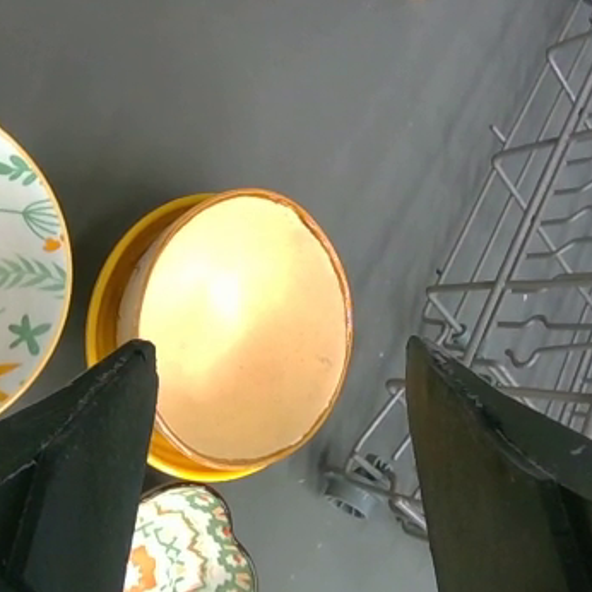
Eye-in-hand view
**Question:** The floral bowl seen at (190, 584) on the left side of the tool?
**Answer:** Yes.

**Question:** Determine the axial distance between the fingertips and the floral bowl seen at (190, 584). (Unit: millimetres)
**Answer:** About 5 mm.

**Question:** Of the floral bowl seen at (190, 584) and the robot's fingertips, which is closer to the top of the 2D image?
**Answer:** The robot's fingertips.

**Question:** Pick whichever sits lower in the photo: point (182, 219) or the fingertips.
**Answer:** The fingertips.

